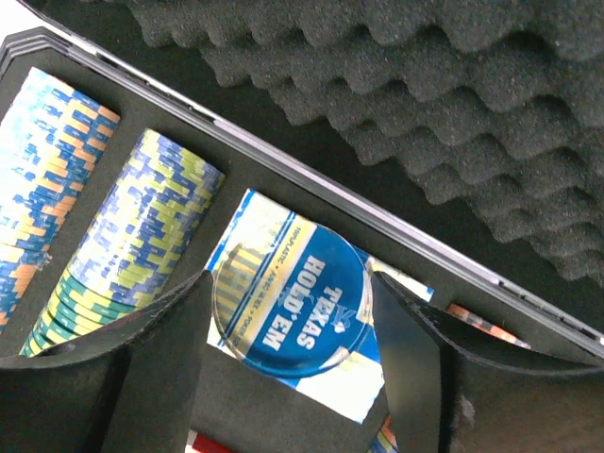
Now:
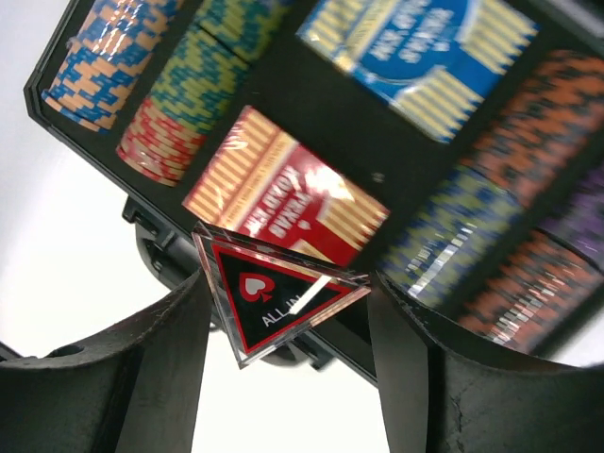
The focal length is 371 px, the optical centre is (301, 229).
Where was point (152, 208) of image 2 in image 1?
out of view
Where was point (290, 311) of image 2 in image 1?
out of view
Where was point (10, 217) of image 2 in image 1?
out of view
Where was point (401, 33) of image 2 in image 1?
[291, 319]
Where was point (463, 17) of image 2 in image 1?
[355, 296]
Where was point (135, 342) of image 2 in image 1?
on the gripper
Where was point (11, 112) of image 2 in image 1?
out of view
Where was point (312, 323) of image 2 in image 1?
out of view
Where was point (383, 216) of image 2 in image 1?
out of view
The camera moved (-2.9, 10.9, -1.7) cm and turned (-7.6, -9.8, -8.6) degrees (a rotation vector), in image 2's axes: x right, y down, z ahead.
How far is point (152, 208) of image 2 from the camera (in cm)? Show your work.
Match in image 1: out of view, so can't triangulate
Depth by eye ≈ 21.5 cm
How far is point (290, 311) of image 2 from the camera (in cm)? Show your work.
Match in image 1: out of view, so can't triangulate
Depth by eye ≈ 14.5 cm
